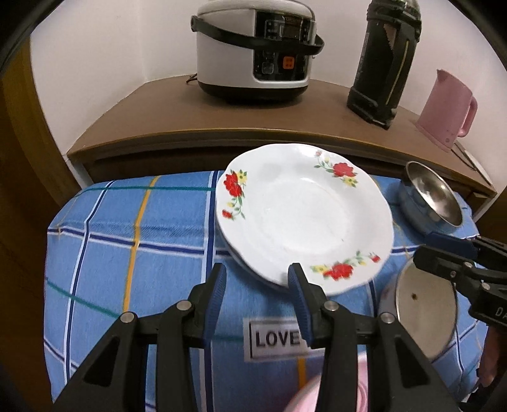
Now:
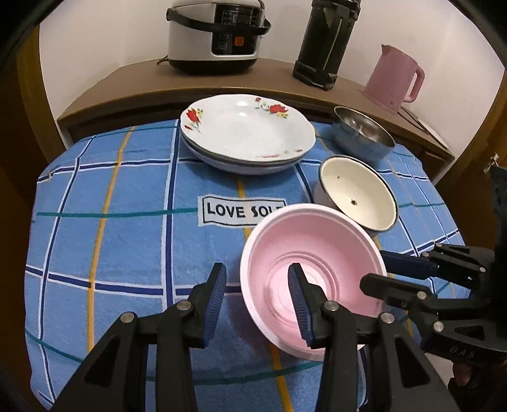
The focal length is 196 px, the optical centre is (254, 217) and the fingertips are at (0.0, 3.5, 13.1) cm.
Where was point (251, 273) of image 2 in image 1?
out of view
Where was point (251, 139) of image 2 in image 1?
[312, 225]
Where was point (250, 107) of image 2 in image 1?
[308, 165]
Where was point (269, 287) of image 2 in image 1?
out of view
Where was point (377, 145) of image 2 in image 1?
[447, 224]
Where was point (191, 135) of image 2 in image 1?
[230, 230]
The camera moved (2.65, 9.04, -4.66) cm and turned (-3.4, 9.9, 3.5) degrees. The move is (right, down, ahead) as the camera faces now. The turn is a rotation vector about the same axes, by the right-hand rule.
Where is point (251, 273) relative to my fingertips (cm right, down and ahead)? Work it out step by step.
In image 1: out of view, so can't triangulate
Depth ≈ 11.8 cm
Right of the camera = (x - centre x) × depth / focal length = (251 - 254) × 11.8 / 196 = -0.2 cm
Down from the camera = (y - centre y) × depth / focal length = (273 - 217) × 11.8 / 196 = 3.4 cm
Offset = (right, down, depth) - fingertips = (-0.2, 3.4, 11.8) - (0.0, 3.5, 13.1) = (-0.2, -0.1, -1.3) cm
Between the fingers? yes
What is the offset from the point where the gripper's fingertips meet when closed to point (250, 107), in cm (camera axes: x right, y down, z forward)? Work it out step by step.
In image 1: (308, 165)
Lens distortion: too large to triangulate
Depth ≈ 25.8 cm
Right of the camera ≈ -0.6 cm
Down from the camera ≈ -16.4 cm
Offset = (right, down, depth) - fingertips = (-0.6, -16.4, 25.8) - (0.0, 3.5, 13.1) = (-0.6, -19.9, 12.7) cm
Between the fingers? no
